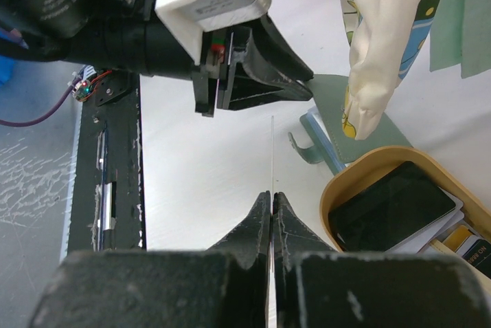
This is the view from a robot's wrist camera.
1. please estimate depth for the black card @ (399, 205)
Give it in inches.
9.4 in
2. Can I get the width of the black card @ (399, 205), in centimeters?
5.1 cm
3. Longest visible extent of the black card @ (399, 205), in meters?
0.089 m
